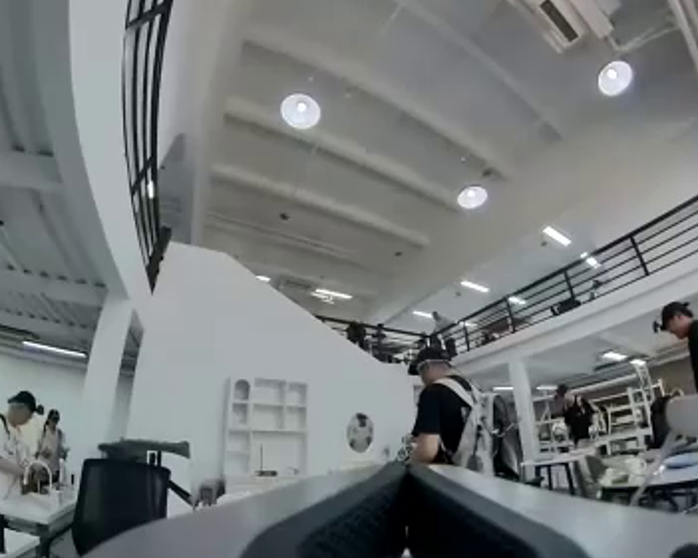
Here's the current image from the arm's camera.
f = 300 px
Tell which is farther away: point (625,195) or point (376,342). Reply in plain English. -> Point (376,342) is further away.
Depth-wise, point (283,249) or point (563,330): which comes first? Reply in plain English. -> That would be point (563,330).
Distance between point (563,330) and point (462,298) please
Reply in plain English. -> Somewhere around 5.70 meters.
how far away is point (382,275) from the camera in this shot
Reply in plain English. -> It's 10.40 meters away.
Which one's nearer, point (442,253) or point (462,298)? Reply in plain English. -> Should be point (442,253).
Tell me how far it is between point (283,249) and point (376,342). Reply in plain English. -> About 3.98 meters, straight-line.
